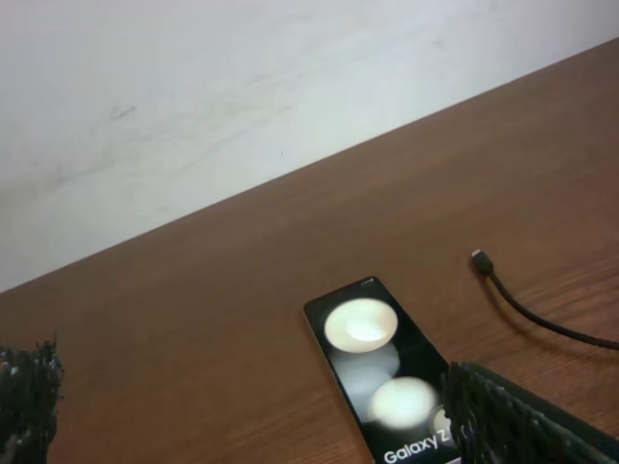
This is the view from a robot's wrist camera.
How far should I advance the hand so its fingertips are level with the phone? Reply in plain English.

Looking down the gripper's axis, the fingertips are behind the phone by 14.6 centimeters.

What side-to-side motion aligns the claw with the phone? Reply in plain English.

For the fingers to line up with the phone, the hand should shift 8.7 centimeters to the right.

